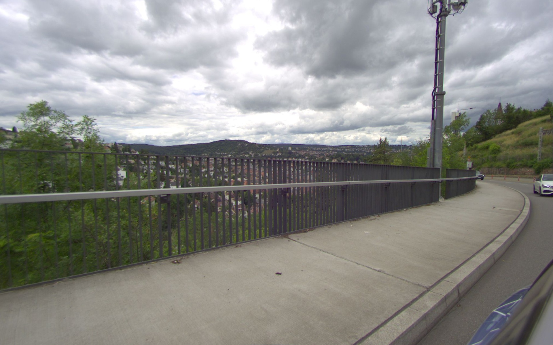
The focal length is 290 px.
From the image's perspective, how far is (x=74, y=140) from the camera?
624cm

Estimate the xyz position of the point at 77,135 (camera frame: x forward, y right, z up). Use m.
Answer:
(6.52, -4.46, 0.75)

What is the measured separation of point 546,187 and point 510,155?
57280mm

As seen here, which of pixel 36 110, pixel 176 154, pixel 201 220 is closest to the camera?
pixel 176 154

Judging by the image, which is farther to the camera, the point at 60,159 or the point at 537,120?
the point at 537,120

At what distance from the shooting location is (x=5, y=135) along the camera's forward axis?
6101 mm

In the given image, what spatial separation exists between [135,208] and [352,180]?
6322 millimetres

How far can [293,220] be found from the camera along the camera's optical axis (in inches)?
612

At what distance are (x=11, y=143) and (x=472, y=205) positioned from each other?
44.1 feet

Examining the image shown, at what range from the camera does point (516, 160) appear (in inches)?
2322

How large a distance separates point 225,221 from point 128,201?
96.3ft

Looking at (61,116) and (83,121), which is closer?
(61,116)

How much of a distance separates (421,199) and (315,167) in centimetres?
571

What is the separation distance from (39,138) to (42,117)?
99 cm

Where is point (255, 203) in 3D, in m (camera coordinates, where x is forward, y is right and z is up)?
(4.72, -0.28, -0.54)

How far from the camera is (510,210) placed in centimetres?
934

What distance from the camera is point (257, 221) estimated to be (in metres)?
17.8

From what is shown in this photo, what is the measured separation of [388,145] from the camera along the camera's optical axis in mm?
68455

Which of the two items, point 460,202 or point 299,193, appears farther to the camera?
point 460,202

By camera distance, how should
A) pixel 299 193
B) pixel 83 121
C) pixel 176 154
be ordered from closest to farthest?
pixel 176 154
pixel 299 193
pixel 83 121

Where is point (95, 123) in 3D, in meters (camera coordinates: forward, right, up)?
(6.69, -4.16, 1.03)

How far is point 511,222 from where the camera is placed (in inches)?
285

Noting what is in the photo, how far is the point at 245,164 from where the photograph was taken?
14.4ft
